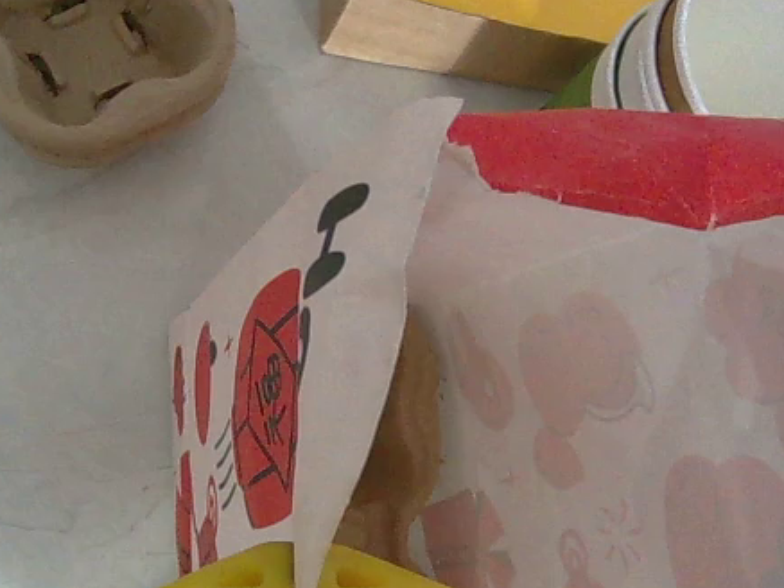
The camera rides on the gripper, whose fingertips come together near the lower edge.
the pulp cup carrier @ (79, 9) left/right of gripper	left
wrist image vertical delta from the gripper axis to the pulp cup carrier @ (79, 9)	5.8cm up
